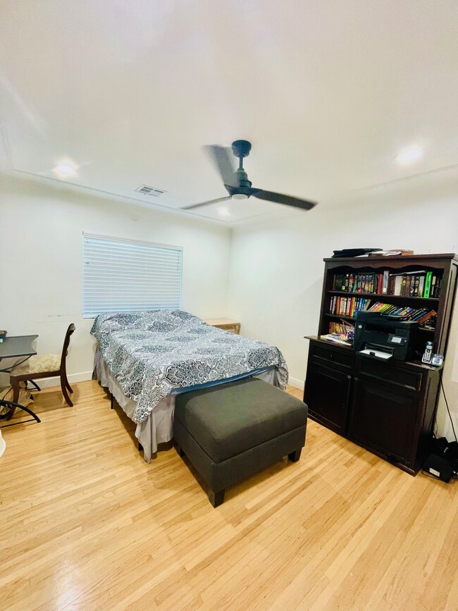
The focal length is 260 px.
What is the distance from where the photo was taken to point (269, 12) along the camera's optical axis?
3.38ft

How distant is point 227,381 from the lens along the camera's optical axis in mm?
2389

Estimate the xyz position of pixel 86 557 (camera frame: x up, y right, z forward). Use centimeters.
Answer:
(-136, -77, 137)

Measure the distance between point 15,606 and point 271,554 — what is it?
124 cm

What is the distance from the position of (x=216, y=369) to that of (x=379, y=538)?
59.6 inches

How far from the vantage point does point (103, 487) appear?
6.02 feet

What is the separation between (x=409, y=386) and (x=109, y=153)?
10.6 feet

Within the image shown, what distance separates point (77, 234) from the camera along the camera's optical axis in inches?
134

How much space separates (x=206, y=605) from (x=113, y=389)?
79.4 inches

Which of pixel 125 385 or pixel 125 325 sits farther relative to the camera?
pixel 125 325

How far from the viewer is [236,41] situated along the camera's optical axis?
1.16 metres

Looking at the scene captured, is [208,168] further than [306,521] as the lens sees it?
Yes

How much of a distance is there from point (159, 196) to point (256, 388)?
2.65 m

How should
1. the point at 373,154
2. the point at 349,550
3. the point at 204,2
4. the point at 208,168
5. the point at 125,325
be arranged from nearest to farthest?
1. the point at 204,2
2. the point at 349,550
3. the point at 373,154
4. the point at 208,168
5. the point at 125,325

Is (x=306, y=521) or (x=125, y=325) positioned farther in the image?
(x=125, y=325)

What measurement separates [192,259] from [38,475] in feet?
11.0

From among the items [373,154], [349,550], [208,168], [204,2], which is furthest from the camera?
[208,168]

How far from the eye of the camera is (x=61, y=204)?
327cm

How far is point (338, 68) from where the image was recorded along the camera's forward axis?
4.17 feet

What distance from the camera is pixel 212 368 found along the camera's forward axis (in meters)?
2.25

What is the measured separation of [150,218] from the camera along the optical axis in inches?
155

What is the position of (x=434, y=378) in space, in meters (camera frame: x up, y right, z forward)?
(-0.60, 1.70, 2.12)

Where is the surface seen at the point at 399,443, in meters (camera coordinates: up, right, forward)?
(-1.16, 1.44, 2.15)
